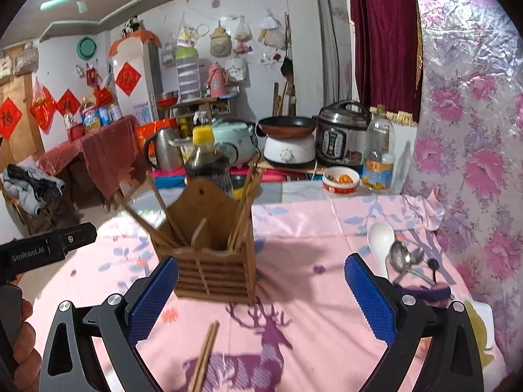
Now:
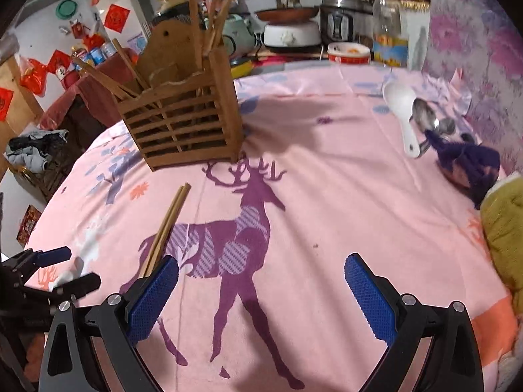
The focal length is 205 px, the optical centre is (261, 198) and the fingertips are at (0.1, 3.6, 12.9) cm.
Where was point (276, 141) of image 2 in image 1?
[283, 291]
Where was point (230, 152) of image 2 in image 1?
[249, 300]
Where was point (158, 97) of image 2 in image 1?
[198, 258]
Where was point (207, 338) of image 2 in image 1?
out of view
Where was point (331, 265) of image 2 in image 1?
[323, 381]
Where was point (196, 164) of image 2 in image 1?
[220, 302]
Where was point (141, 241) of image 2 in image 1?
[183, 361]
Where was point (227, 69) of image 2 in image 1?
[252, 236]
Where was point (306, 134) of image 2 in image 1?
[305, 284]
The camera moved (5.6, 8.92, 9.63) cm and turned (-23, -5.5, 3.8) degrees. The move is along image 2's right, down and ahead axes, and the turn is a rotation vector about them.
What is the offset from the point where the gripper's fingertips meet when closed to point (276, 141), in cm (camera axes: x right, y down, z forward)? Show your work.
Same point in image 1: (283, 291)
Lens distortion: too large to triangulate
Depth by eye: about 25.1 cm
Right of the camera: about 1.9 cm
Down from the camera: about -7.2 cm
From the fingertips = (right, down, depth) - fingertips = (1.9, -7.2, 25.1) - (0.1, 3.6, 12.9) = (1.8, -10.8, 12.2) cm
Between the fingers? no
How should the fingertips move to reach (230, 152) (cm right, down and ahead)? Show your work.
Same point in image 1: (249, 300)
Lens distortion: too large to triangulate
Depth by eye: about 24.0 cm
Right of the camera = (x - centre x) * depth / focal length = (230 - 261) * 24.0 / 205 = -3.6 cm
Down from the camera = (y - centre y) * depth / focal length = (152 - 198) * 24.0 / 205 = -5.4 cm
From the fingertips = (right, down, depth) - fingertips = (-3.6, -5.4, 24.0) - (0.1, 3.6, 12.9) = (-3.7, -9.0, 11.1) cm
Between the fingers? no
